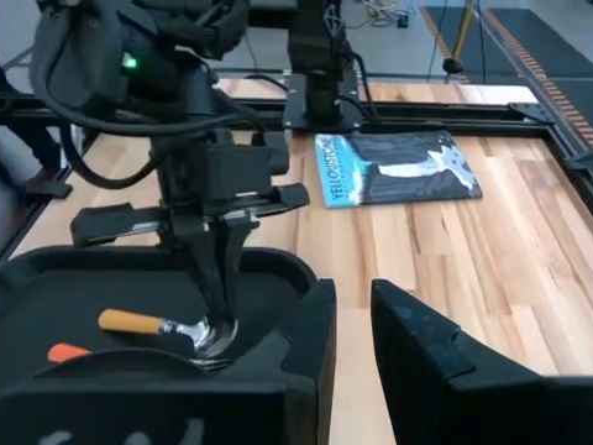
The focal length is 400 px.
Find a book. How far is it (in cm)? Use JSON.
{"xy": [403, 167], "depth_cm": 58.8}
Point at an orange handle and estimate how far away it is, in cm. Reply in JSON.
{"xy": [115, 320], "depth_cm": 39.0}
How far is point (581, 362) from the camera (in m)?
0.385
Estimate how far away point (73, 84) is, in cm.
22.7
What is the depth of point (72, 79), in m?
0.227
